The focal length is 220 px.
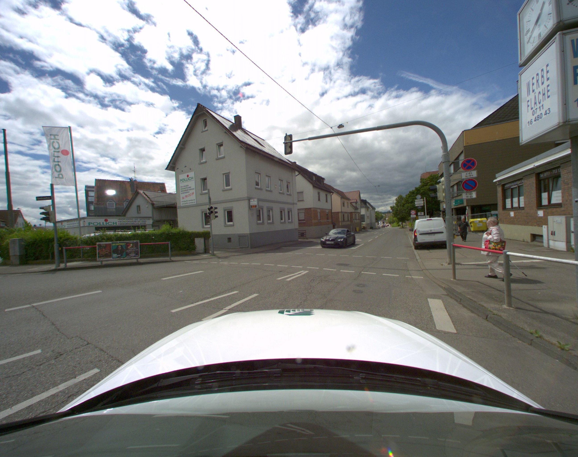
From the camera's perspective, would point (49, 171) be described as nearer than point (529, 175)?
No

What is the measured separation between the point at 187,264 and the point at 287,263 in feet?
16.3

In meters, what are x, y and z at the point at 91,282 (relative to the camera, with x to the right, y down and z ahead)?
(-6.69, 1.82, 7.20)

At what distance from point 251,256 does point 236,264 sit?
298cm

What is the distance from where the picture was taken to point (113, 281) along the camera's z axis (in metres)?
7.19

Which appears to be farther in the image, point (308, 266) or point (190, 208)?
point (190, 208)

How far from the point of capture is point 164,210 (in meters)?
25.4

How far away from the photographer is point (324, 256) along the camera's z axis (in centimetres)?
1133

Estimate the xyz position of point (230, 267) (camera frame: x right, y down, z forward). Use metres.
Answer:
(-2.62, 1.64, 9.04)

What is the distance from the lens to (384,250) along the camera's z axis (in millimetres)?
13160

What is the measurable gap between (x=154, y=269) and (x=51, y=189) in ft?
24.3

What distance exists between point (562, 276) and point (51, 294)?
513 inches

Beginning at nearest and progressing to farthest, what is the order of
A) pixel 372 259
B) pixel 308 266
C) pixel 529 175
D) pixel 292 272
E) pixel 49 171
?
pixel 292 272
pixel 308 266
pixel 372 259
pixel 529 175
pixel 49 171

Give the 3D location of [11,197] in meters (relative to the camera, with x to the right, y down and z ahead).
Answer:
(-24.18, -2.53, 18.55)

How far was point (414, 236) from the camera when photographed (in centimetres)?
1284

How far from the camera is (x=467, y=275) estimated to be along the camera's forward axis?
6.02 metres

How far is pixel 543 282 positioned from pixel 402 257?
221 inches

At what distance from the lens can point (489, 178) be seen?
22239 millimetres

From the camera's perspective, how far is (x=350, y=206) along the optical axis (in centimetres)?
5664

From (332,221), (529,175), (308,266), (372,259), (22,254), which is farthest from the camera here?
(332,221)

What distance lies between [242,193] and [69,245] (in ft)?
36.8

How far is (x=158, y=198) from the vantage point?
2333 centimetres

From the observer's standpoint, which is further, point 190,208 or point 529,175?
point 190,208
